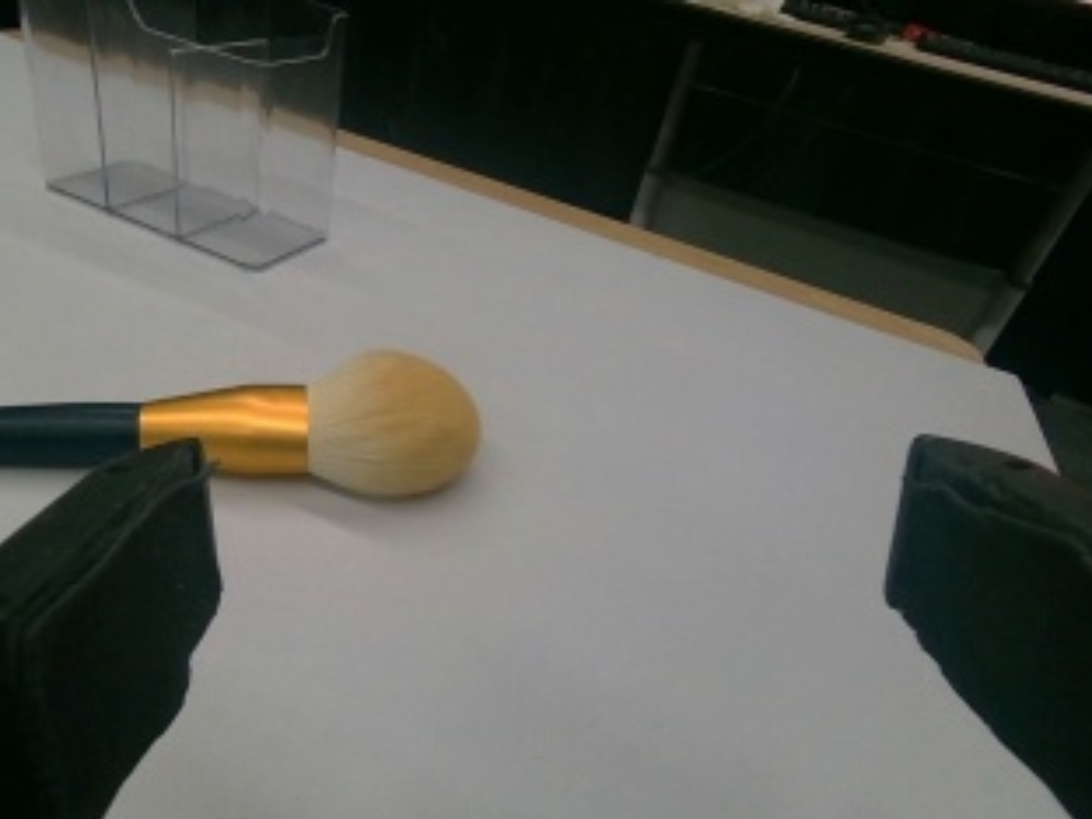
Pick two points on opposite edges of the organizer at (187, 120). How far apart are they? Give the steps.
Physical size ≈ 13.7 cm
Edge pixels: (40, 134), (334, 134)
Size in pixels = 334 − 40 = 294 px
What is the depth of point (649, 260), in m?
0.439
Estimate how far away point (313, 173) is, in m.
0.341
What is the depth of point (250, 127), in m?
0.297
